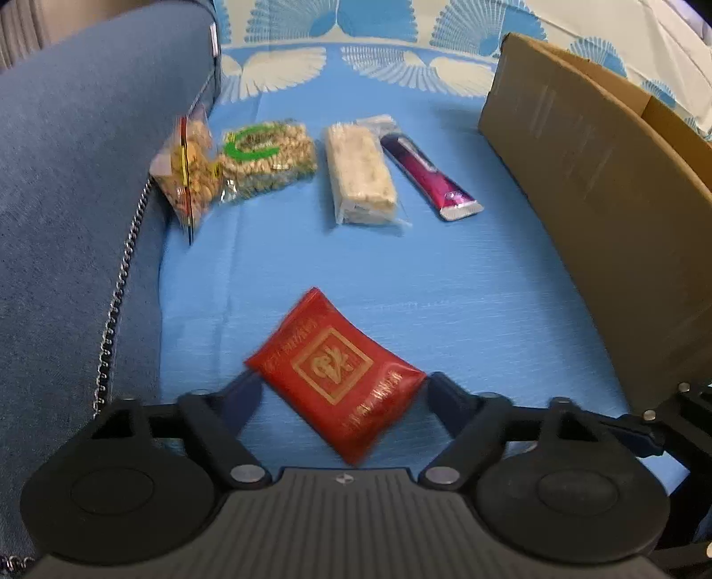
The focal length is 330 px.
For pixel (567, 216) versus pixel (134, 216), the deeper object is pixel (567, 216).
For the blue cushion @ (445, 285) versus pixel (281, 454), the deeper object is the blue cushion @ (445, 285).
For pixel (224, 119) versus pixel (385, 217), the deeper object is pixel (224, 119).
